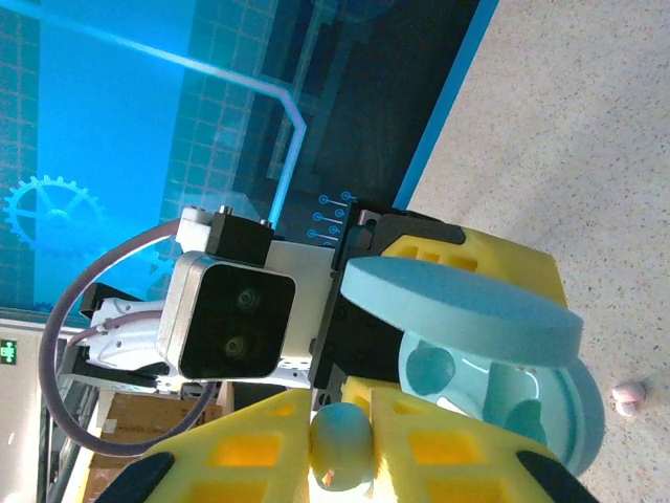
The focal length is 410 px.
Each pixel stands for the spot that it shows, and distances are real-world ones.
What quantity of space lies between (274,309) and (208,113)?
0.60 m

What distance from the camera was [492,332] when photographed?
2.93 inches

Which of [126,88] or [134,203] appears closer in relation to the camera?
[126,88]

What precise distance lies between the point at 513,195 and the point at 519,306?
0.44 meters

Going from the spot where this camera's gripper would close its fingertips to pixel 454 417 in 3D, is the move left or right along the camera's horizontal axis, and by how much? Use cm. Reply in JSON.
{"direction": "right", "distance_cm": 2.0}

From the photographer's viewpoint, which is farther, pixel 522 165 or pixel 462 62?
pixel 462 62

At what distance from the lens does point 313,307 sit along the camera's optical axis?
183mm

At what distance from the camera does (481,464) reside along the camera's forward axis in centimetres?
6.0

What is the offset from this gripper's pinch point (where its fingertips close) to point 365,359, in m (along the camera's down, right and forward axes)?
(0.009, 0.011, 0.078)

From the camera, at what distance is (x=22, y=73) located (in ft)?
1.92

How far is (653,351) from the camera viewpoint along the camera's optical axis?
0.31m

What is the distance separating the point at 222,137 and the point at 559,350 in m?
0.69

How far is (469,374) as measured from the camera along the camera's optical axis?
0.11m

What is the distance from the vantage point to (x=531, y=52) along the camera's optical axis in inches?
19.82

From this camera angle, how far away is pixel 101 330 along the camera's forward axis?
0.39 metres

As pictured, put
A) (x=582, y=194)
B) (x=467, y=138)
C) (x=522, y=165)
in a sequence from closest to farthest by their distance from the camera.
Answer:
(x=582, y=194) < (x=522, y=165) < (x=467, y=138)

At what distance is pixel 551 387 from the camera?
0.09m

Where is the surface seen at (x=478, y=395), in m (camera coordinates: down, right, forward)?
(0.036, 0.037, 0.105)

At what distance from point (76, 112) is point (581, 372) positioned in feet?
2.43

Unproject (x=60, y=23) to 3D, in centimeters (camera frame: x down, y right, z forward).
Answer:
(-32.3, -38.5, 56.5)

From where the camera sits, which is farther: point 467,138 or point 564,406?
point 467,138

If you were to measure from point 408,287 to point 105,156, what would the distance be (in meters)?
0.72

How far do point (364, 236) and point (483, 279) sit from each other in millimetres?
64

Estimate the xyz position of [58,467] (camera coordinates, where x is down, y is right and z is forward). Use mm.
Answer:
(2993, -3930, 5725)

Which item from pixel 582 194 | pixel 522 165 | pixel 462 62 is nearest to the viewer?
pixel 582 194

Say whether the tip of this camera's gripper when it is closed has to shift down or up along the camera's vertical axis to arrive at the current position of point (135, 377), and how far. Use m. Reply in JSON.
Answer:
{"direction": "down", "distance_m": 0.096}

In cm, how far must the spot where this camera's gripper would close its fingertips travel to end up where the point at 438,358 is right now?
4.2
